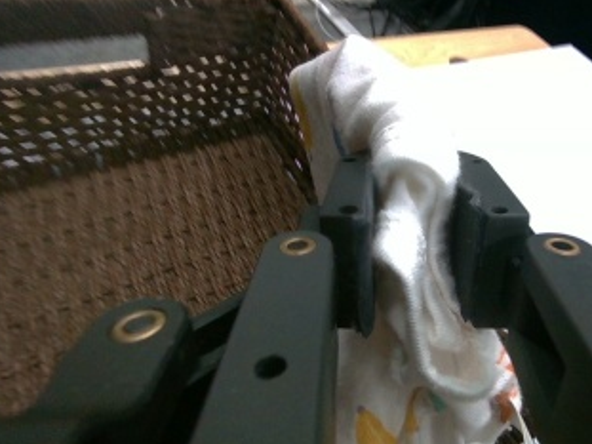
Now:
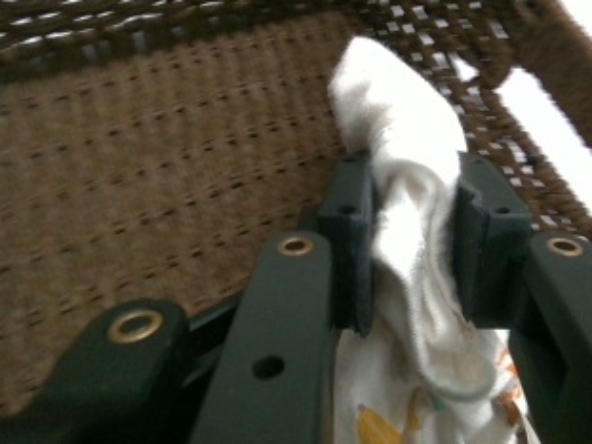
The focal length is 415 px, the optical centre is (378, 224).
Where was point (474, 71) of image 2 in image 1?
hidden
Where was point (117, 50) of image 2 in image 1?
[79, 169]
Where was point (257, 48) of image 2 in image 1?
[197, 164]
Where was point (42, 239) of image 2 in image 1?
out of view
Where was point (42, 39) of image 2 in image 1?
[18, 161]
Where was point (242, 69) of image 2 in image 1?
[182, 181]
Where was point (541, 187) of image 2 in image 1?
hidden
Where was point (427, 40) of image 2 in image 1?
hidden
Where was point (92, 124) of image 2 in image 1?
[51, 225]
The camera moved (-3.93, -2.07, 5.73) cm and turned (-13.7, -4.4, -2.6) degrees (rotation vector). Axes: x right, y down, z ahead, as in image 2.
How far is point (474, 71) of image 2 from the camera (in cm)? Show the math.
In image 1: hidden, so can't triangulate
Depth ≈ 20.1 cm
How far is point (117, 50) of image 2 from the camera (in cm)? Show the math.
In image 1: (79, 169)
Lens distortion: small
Corrected for the turn = (79, 169) rotated by (13.7, 4.4, 2.6) degrees = (113, 55)
Parallax in y = 55 - 50 = 5 px, too small to triangulate
Depth ≈ 22.6 cm
